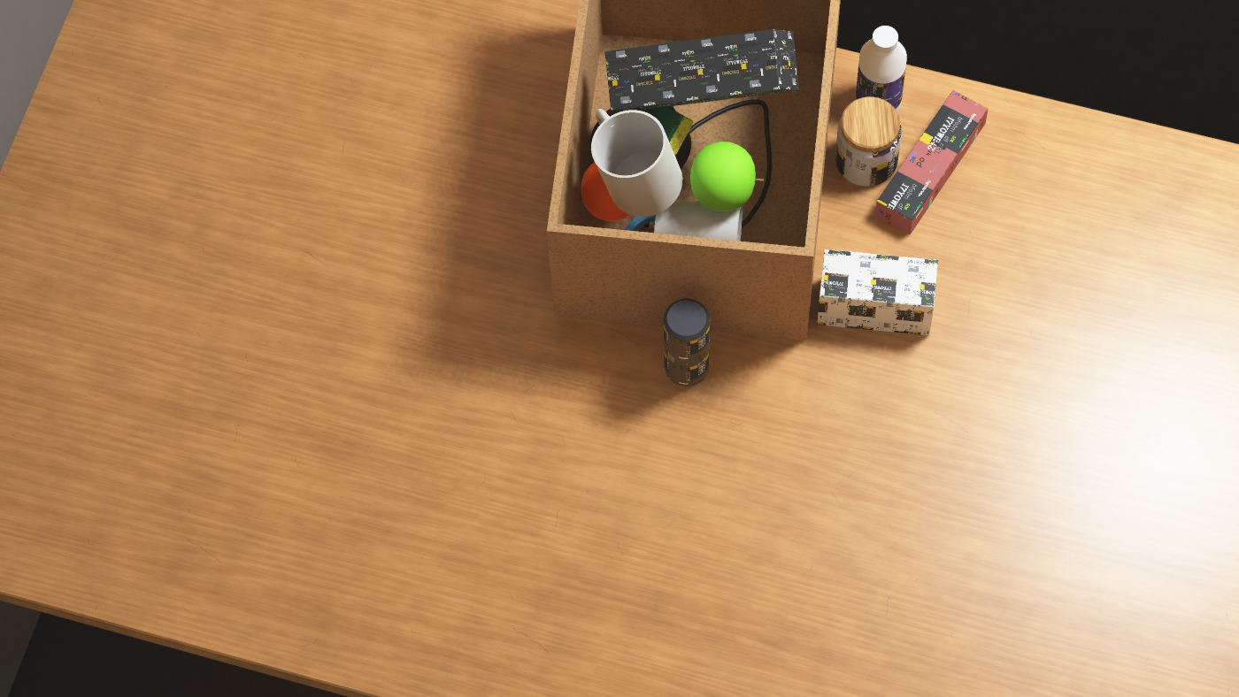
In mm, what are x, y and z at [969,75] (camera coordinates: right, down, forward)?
(490, -382, 4300)

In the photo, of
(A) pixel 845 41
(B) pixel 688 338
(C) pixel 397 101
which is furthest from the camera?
(A) pixel 845 41

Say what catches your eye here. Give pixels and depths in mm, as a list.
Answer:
- can (687, 342): 3491 mm
- jar (868, 141): 3627 mm

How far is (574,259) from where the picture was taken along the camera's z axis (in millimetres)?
3505

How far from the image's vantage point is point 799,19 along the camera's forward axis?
12.204 feet

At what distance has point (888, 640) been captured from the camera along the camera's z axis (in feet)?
11.370

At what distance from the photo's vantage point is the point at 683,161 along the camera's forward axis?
3668 mm

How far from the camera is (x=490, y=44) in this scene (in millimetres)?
3807

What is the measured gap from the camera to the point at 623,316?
3625mm

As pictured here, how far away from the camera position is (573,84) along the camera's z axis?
3527 millimetres

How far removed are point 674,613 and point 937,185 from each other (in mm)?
619

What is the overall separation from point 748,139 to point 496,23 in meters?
0.353

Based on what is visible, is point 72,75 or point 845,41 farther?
point 845,41

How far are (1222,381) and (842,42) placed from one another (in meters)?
0.949

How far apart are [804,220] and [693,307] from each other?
0.851 ft

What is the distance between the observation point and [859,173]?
3680 mm

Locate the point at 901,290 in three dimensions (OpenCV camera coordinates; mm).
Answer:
(327, -67, 3565)

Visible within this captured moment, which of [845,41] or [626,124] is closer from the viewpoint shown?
[626,124]
